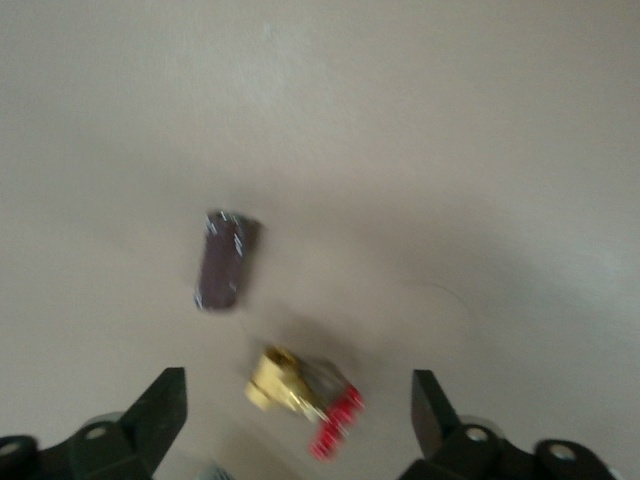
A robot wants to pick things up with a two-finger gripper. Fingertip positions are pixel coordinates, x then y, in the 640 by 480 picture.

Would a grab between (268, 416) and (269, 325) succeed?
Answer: Yes

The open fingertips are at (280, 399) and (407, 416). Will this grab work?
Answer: No

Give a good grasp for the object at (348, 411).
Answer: [[301, 442], [331, 358]]

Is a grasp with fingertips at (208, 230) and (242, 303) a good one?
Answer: No

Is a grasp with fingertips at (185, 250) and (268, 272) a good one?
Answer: Yes

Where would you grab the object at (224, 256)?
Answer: [[192, 252], [261, 268]]

